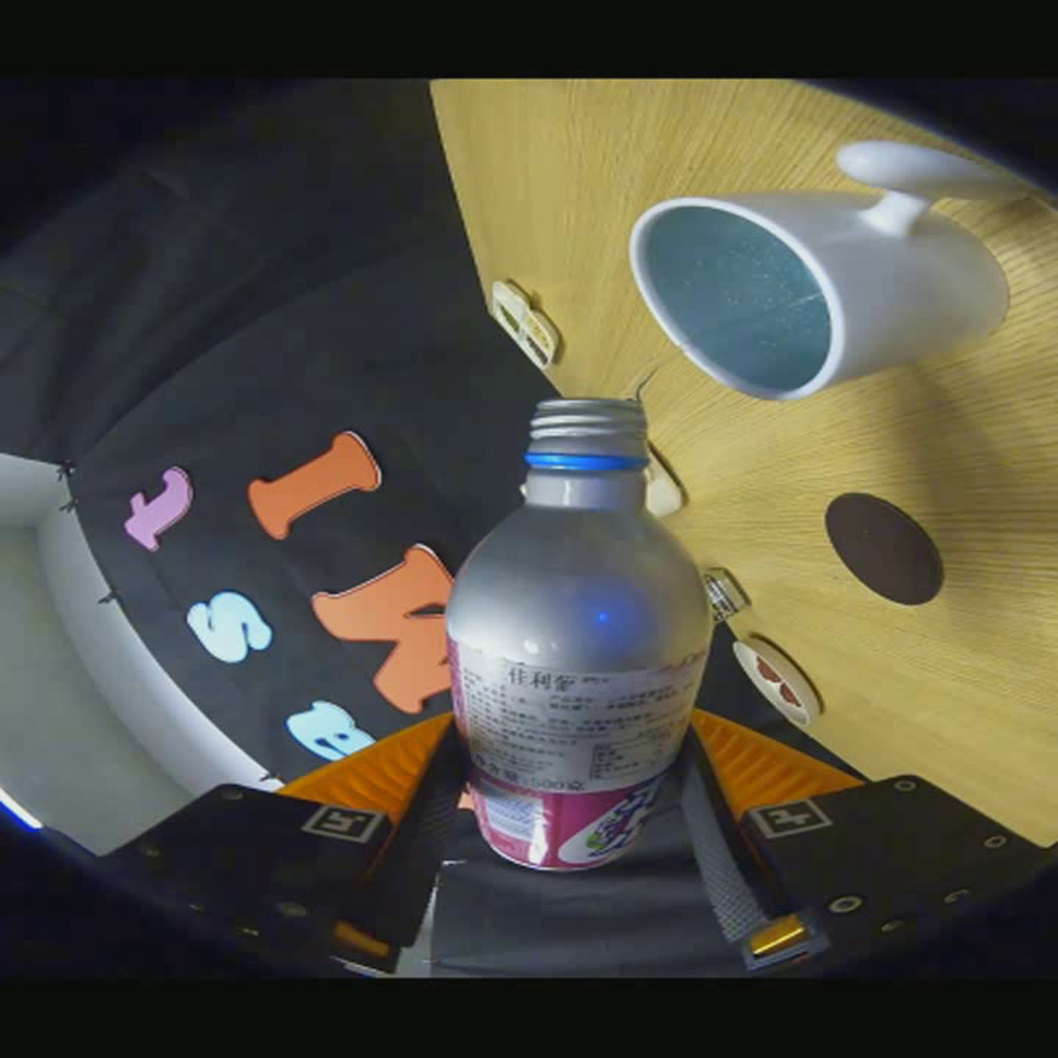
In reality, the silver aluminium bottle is 60 mm wide.
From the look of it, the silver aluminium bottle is 93 mm from the camera.
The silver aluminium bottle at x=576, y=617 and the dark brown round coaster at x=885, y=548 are 298 mm apart.
